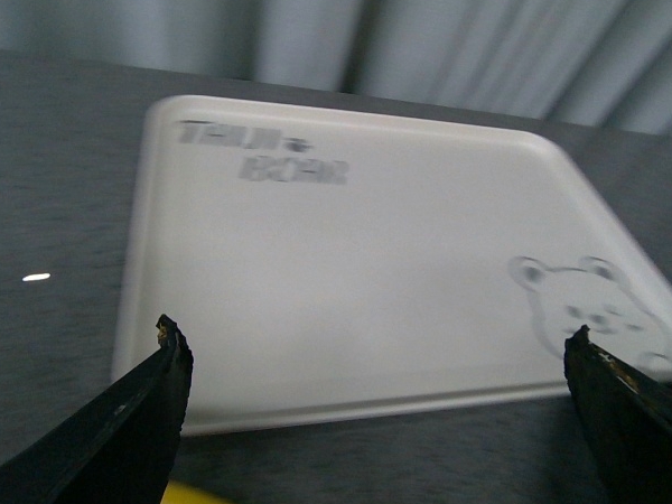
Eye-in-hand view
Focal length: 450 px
Q: Depth to the point at [504, 9], please. [centimeters]
A: 41.5
Q: what is distance of the point at [154, 389] to the camera
[centimeters]
A: 8.0
Q: Let me know the depth of the point at [406, 441]. [centimeters]
A: 22.6
